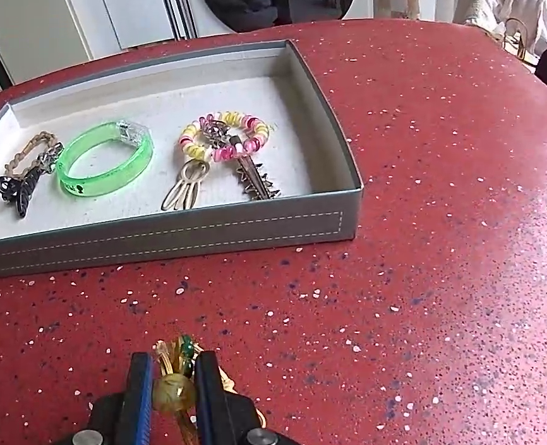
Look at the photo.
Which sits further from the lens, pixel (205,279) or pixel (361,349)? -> pixel (205,279)
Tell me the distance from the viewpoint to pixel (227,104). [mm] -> 317
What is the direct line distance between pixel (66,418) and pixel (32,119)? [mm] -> 319
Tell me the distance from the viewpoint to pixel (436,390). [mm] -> 155
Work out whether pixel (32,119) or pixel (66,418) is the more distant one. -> pixel (32,119)
